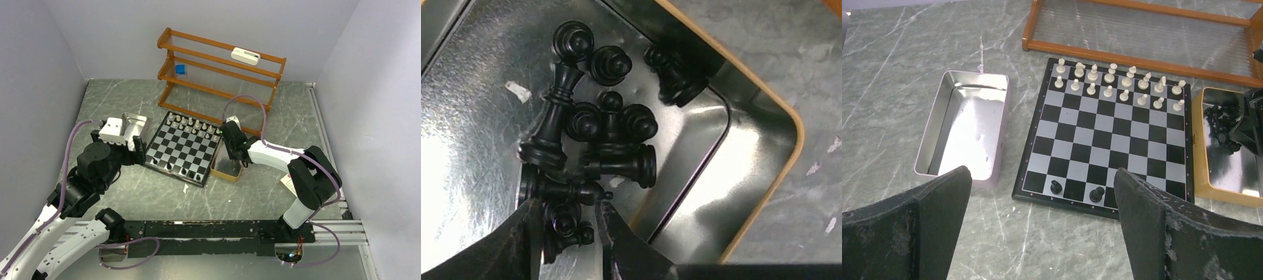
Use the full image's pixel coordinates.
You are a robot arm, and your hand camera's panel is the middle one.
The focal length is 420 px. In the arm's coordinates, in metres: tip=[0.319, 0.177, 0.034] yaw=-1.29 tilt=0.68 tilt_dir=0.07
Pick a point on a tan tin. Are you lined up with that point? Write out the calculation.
Tan tin: at (437, 170)
Going straight down, the gripper lands at: (563, 197)
Gap right in the image ≈ -0.048 m
Gap up in the image ≈ 0.011 m
Image right, in the arm's axes = (cos(yaw), sin(yaw)) = (cos(-1.29), sin(-1.29)) = (0.277, -0.961)
Image up, in the arm's axes = (-sin(yaw), cos(yaw)) = (0.961, 0.277)
Move = gap right × image right + gap up × image up = -0.048 × (0.277, -0.961) + 0.011 × (0.961, 0.277) = (-0.003, 0.049) m
Goal = tip + move = (0.319, 0.177) + (-0.003, 0.049) = (0.316, 0.226) m
Distance to move = √((-0.003)² + 0.049²) = 0.049 m
Lined up (within 0.02 m)? 0.049 ≥ 0.02, so no
